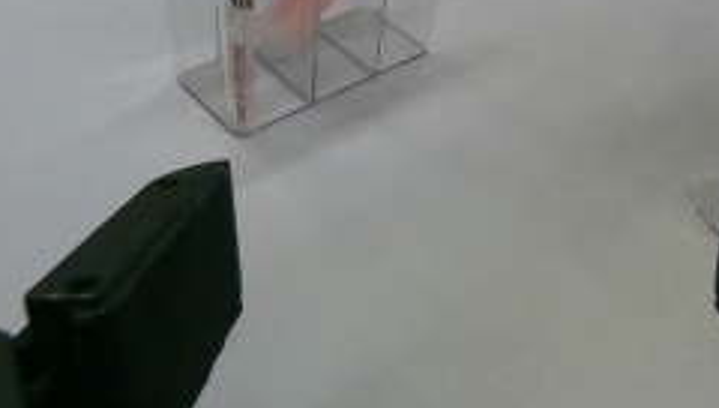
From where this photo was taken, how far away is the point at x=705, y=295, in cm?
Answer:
Close to 26.2 cm.
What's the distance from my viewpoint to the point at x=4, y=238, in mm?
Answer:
263 mm or so.
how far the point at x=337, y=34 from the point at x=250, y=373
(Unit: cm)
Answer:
roughly 15.6 cm
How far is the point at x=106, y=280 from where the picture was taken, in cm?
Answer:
Roughly 6.9 cm.
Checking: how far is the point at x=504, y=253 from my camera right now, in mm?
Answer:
Around 271 mm.
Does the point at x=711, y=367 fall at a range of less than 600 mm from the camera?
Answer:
yes
